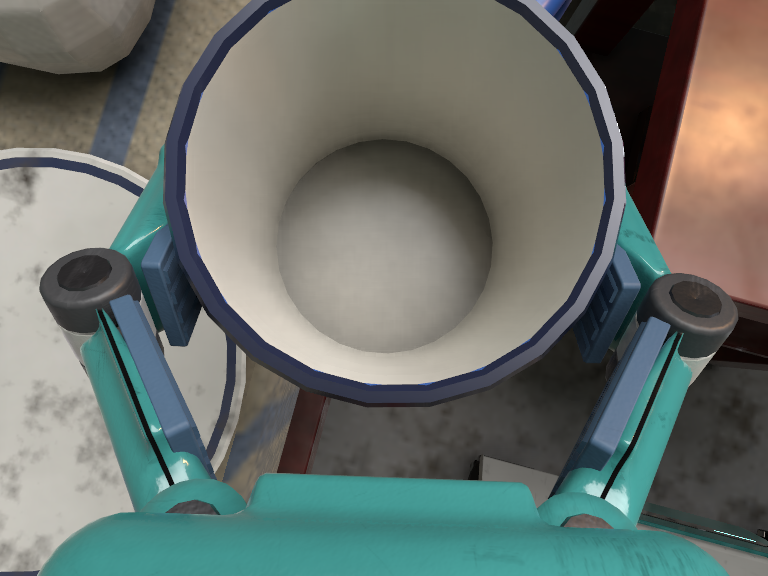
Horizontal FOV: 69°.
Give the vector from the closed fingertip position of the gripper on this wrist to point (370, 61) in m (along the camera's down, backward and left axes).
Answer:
(-0.035, -0.002, 0.005)

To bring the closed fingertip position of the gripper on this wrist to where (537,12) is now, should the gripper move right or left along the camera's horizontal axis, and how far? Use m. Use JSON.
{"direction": "right", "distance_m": 0.027}

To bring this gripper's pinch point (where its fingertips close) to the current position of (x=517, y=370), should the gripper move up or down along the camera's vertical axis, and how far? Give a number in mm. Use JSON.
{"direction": "down", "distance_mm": 36}

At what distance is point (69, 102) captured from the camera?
30.8cm

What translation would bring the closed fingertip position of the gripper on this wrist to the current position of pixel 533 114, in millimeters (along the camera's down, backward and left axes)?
(-19, 9, -32)

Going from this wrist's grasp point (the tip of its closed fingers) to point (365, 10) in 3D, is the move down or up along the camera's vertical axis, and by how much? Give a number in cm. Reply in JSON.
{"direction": "up", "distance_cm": 3.7}

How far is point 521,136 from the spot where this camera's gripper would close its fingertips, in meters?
0.036

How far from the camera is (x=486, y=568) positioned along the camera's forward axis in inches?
2.07

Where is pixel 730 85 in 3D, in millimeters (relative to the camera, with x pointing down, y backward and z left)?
(-85, -234, -146)

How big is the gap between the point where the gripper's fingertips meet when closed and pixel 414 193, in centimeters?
5.3

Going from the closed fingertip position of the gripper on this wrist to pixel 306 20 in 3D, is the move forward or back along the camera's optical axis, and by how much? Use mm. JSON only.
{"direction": "back", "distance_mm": 22}

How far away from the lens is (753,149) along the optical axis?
0.232 m

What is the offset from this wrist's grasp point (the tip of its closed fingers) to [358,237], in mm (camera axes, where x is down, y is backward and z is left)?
(4, -49, 10)

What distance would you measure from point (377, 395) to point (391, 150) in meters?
0.111

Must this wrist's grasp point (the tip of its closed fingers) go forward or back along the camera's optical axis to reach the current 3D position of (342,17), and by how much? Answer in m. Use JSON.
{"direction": "back", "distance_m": 0.018}

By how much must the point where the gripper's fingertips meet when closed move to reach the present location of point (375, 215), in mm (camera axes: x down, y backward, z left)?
(-3, -50, 5)

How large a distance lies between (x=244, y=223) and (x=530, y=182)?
0.075 meters

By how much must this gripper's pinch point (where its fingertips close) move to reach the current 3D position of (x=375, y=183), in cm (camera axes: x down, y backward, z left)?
(-1.4, -5.1, 0.5)

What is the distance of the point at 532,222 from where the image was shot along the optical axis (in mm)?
144

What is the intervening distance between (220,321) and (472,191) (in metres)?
0.113
